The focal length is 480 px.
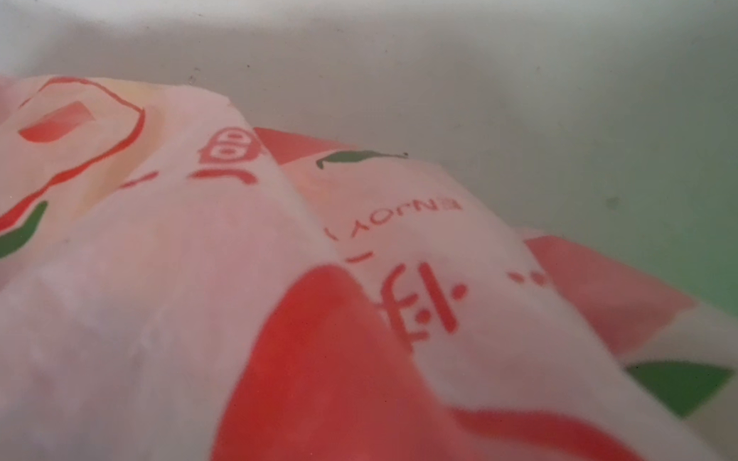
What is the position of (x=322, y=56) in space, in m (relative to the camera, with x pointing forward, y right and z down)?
(0.193, -0.020, -0.068)

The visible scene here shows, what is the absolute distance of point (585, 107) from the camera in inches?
7.71

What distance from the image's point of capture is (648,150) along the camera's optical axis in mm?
195

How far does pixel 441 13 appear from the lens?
196 millimetres

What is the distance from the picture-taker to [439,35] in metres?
0.195

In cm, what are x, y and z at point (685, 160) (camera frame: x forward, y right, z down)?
(19.6, 10.9, -2.5)

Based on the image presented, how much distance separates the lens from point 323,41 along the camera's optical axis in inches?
7.61

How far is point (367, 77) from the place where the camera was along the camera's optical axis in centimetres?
19.3

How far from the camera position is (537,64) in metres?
0.196

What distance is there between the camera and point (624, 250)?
0.193m

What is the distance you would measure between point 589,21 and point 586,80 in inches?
0.89

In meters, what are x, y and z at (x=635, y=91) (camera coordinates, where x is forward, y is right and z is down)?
(0.197, 0.096, -0.049)

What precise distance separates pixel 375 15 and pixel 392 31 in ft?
0.033

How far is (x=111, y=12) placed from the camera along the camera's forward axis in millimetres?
191
